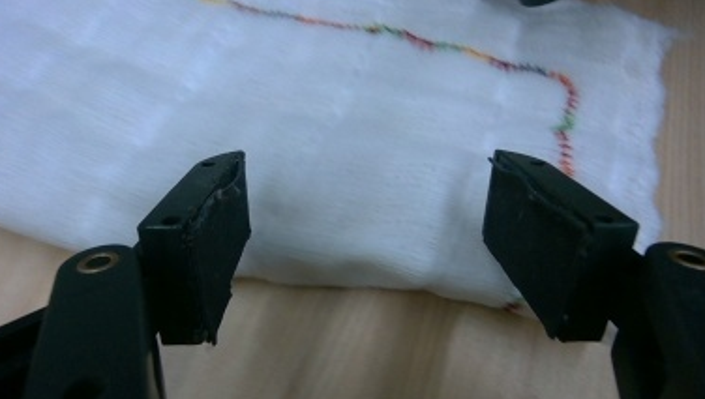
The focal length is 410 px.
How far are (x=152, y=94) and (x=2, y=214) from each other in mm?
56

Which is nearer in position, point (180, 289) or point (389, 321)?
point (180, 289)

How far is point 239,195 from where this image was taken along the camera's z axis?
91 millimetres

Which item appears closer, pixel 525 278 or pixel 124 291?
pixel 124 291

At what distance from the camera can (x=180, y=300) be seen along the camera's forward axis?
0.234 ft

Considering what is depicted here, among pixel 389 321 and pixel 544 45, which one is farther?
pixel 544 45

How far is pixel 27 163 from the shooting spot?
0.388 feet

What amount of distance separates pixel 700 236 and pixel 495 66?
8.7cm

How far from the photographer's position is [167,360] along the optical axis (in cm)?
10.9

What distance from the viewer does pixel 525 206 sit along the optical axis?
0.085 metres

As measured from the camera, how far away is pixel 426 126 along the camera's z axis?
13.3 cm

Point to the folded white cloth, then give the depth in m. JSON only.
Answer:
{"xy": [319, 126], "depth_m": 0.132}

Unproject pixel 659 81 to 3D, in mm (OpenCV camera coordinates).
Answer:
(117, -45, 156)

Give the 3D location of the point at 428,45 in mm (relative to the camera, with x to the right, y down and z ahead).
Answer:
(28, -57, 151)

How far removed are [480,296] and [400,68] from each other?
0.083 m

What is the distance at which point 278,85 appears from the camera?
0.463 feet

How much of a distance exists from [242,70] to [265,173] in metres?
0.053

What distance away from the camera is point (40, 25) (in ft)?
0.473
